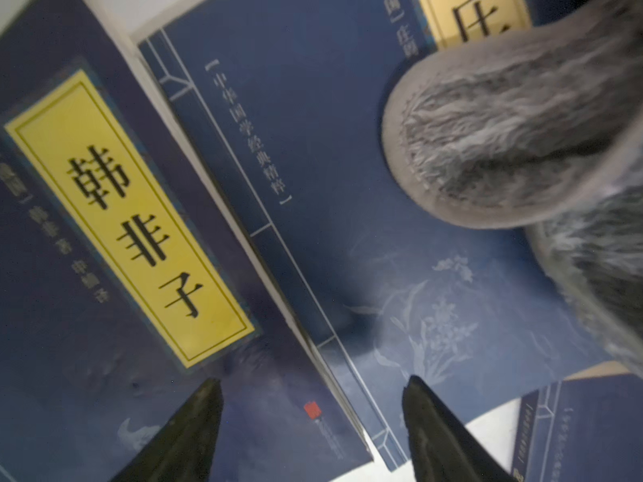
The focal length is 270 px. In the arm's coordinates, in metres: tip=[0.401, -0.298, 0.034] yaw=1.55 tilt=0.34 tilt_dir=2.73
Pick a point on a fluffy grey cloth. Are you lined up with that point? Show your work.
Fluffy grey cloth: at (548, 127)
Where the gripper would land: (310, 358)
Error right in the picture ≈ 0.068 m
Error up in the picture ≈ 0.082 m
Picture right, in the arm's axes = (cos(yaw), sin(yaw)) = (cos(1.55), sin(1.55)) = (0.021, 1.000)
Picture up, in the arm's axes = (-sin(yaw), cos(yaw)) = (-1.000, 0.021)
Move = error right × picture right + error up × picture up = 0.068 × (0.021, 1.000) + 0.082 × (-1.000, 0.021) = (-0.081, 0.070) m
Goal = tip + move = (0.401, -0.298) + (-0.081, 0.070) = (0.320, -0.228) m
Length of the move = √((-0.081)² + 0.070²) = 0.107 m
Lined up (within 0.02 m)? 0.107 ≥ 0.02, so no
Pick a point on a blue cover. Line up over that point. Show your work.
Blue cover: at (416, 295)
Where the gripper would land: (310, 358)
Error right in the picture ≈ 0.048 m
Error up in the picture ≈ 0.023 m
Picture right, in the arm's axes = (cos(yaw), sin(yaw)) = (cos(1.55), sin(1.55)) = (0.021, 1.000)
Picture up, in the arm's axes = (-sin(yaw), cos(yaw)) = (-1.000, 0.021)
Move = error right × picture right + error up × picture up = 0.048 × (0.021, 1.000) + 0.023 × (-1.000, 0.021) = (-0.022, 0.048) m
Goal = tip + move = (0.401, -0.298) + (-0.022, 0.048) = (0.379, -0.250) m
Length of the move = √((-0.022)² + 0.048²) = 0.053 m
Lined up to begin with (within 0.02 m)? 0.053 ≥ 0.02, so no
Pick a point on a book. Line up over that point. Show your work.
Book: at (108, 297)
Where the gripper would land: (310, 358)
Error right in the picture ≈ -0.075 m
Error up in the picture ≈ 0.029 m
Picture right, in the arm's axes = (cos(yaw), sin(yaw)) = (cos(1.55), sin(1.55)) = (0.021, 1.000)
Picture up, in the arm's axes = (-sin(yaw), cos(yaw)) = (-1.000, 0.021)
Move = error right × picture right + error up × picture up = -0.075 × (0.021, 1.000) + 0.029 × (-1.000, 0.021) = (-0.031, -0.074) m
Goal = tip + move = (0.401, -0.298) + (-0.031, -0.074) = (0.370, -0.372) m
Length of the move = √((-0.031)² + (-0.074)²) = 0.080 m
Lined up to begin with (within 0.02 m)? 0.080 ≥ 0.02, so no
